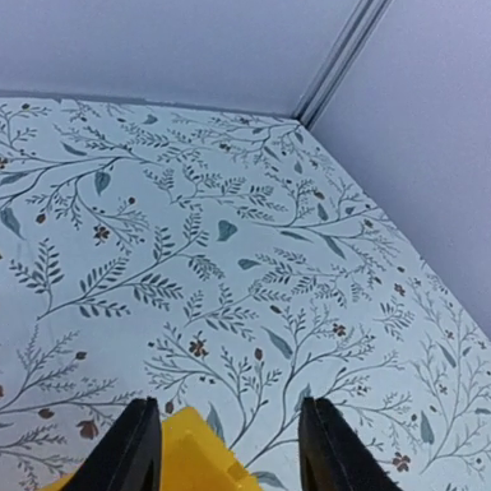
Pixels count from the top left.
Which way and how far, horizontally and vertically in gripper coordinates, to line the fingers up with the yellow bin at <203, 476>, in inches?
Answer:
0.4 inches left, 3.3 inches down
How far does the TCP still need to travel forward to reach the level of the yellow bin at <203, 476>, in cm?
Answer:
2.7 centimetres
